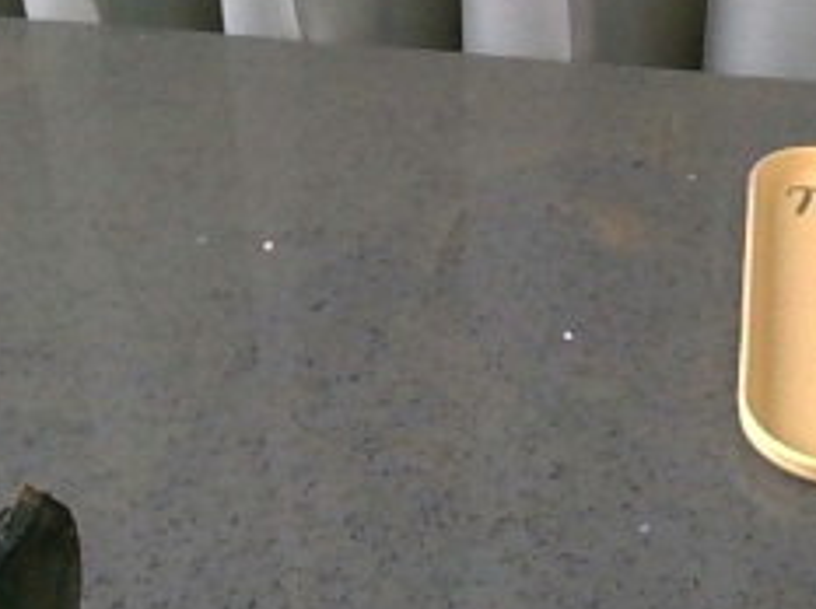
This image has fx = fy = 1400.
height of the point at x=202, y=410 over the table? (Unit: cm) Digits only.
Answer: 0.0
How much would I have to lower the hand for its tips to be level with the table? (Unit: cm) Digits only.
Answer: 24.1
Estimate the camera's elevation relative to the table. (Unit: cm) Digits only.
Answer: 31.3
